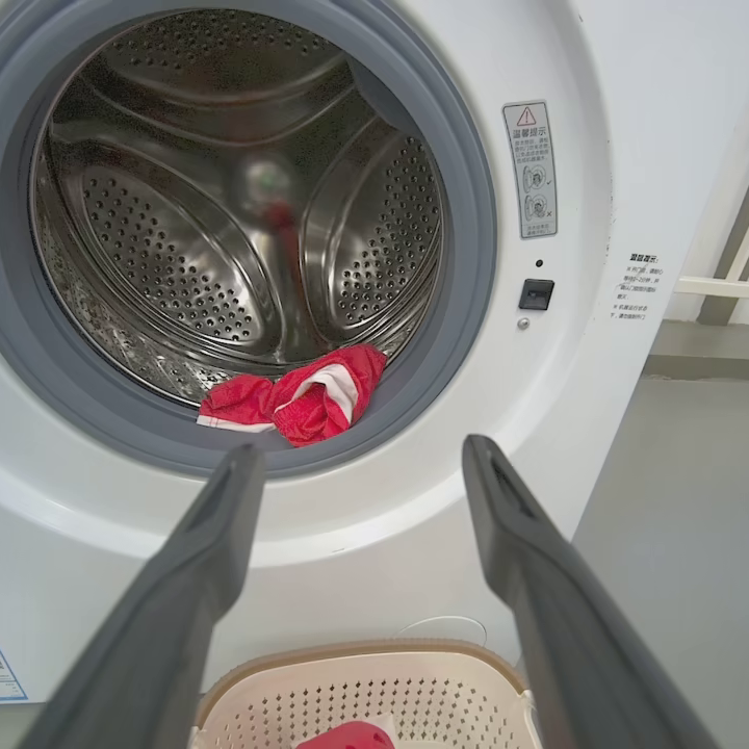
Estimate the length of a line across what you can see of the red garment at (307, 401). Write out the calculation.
Physical size: about 13.3 cm
Endpoints: (213, 426), (377, 383)
Size in pixels = sqrt((377 - 213)^2 + (426 - 383)^2) = 170 px
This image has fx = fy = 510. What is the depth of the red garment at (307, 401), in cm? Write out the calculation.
Depth = focal length * physical size / size in pixels = 510 * 13.3 / 170 = 39.9 cm
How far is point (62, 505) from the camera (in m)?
0.353
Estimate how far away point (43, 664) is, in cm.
41.4
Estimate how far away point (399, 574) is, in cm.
42.4
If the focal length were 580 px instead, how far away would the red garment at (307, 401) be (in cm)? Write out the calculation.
Depth = focal length * physical size / size in pixels = 580 * 13.3 / 170 = 45.4 cm
